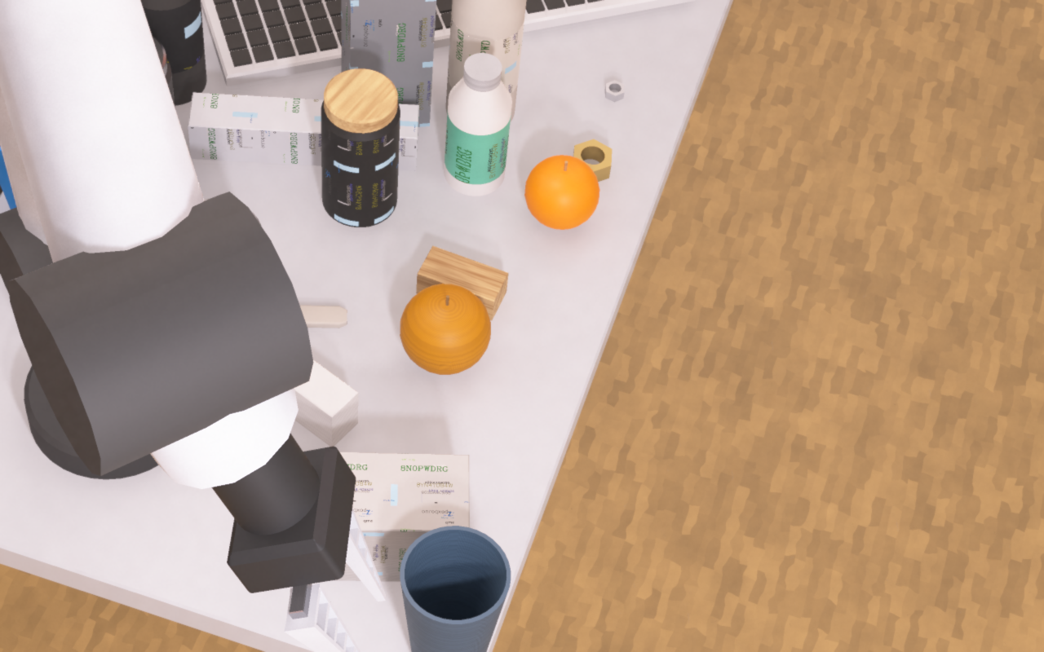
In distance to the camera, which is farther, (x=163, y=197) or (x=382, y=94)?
(x=382, y=94)

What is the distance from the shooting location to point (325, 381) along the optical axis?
1.499 m

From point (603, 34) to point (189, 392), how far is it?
0.991 meters

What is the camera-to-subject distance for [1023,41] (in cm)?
292.1

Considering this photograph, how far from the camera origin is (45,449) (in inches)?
58.31

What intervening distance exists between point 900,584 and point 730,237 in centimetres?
54.3

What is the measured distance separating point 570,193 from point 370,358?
0.211 metres

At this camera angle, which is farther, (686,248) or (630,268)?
(686,248)

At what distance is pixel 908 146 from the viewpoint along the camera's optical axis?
2786mm

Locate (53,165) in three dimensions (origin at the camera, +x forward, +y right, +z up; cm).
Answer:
(89.1, -20.9, 7.1)

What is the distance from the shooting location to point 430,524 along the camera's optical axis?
1.398 m

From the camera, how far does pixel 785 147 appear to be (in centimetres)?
276.8

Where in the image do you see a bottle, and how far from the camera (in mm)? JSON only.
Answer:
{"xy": [478, 128], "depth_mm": 1602}

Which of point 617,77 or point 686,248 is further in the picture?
point 686,248

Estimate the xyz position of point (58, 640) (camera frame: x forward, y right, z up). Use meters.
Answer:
(2.255, -0.523, -0.356)

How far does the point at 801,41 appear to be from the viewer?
9.476 feet

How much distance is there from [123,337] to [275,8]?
0.951 meters

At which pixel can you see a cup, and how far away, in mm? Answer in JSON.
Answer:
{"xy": [453, 589], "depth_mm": 1406}

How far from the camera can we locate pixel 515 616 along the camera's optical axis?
231.5 centimetres
